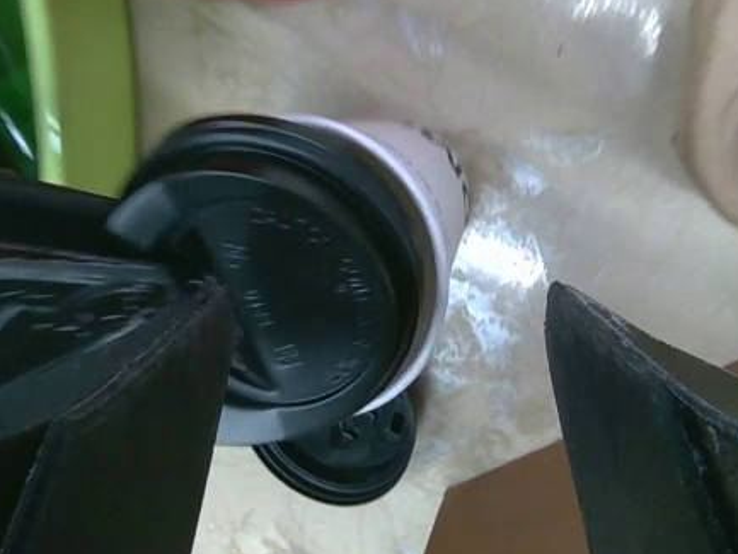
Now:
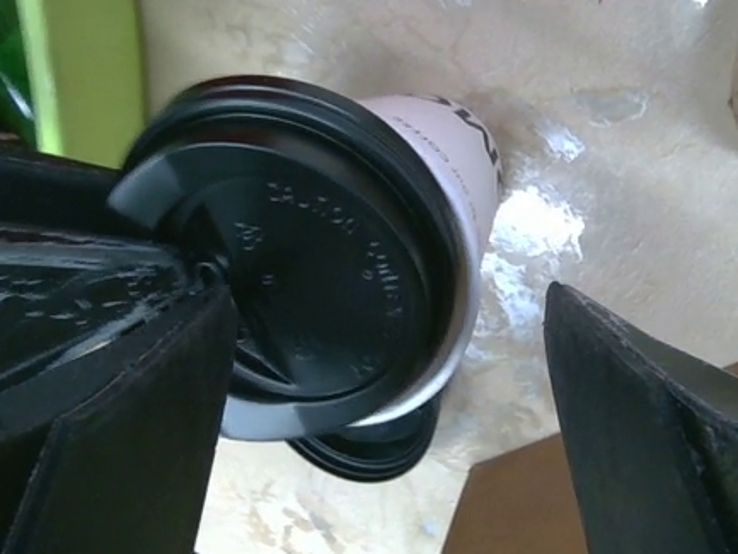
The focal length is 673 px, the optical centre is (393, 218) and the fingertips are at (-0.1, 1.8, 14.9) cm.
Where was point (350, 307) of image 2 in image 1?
[326, 318]
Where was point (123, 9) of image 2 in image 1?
[120, 55]
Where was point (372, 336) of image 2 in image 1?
[346, 345]
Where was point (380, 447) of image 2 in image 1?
[358, 472]
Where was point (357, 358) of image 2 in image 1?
[332, 365]
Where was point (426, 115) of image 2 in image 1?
[405, 149]
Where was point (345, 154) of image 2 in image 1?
[324, 182]
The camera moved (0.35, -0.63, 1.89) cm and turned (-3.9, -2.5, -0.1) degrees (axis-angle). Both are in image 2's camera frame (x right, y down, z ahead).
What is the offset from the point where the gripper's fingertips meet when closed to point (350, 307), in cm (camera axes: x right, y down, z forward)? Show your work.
Match in image 1: (326, 318)
Lens distortion: small
Corrected for the turn = (326, 318) rotated by (3.9, 2.5, 0.1) degrees = (356, 271)
Disparity in y = 271 − 307 = -36 px
Pixels from centre = 271 − 218 = 53 px
Depth = (focal length × move down − pixels from centre × move ahead) ÷ disparity = (673 × (-0.63) − 53 × 1.89) ÷ (-36) = (-423.99 − 100.17) ÷ (-36) = -524.16 ÷ (-36) = 14.6 cm
Right of the camera = (x − centre x) × depth ÷ focal length = (350 − 393) × 14.6 ÷ 673 = -0.9 cm
Down from the camera = (y − centre y) × depth ÷ focal length = (307 − 218) × 14.6 ÷ 673 = 1.9 cm
From the fingertips = (right, down, depth) − fingertips = (-0.9, 1.9, 14.6) − (-0.1, 1.8, 14.9) = (-0.8, 0.1, -0.3) cm
Between the fingers? yes
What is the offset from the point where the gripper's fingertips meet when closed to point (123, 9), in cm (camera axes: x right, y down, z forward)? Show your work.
Match in image 1: (120, 55)
Lens distortion: small
Corrected for the turn = (120, 55) rotated by (3.9, 2.5, 0.1) degrees = (149, 8)
Disparity in x = 149 − 123 = 26 px
Pixels from centre = 149 − 393 = -244 px
Depth = (focal length × move right − pixels from centre × move ahead) ÷ disparity = (673 × 0.35 − (-244) × 1.89) ÷ 26 = (235.55 − (-461.16)) ÷ 26 = 696.71 ÷ 26 = 26.8 cm
Right of the camera ≈ -10.9 cm
Down from the camera ≈ -8.4 cm
From the fingertips = (right, down, depth) − fingertips = (-10.9, -8.4, 26.8) − (-0.1, 1.8, 14.9) = (-10.8, -10.2, 11.9) cm
Between the fingers? no
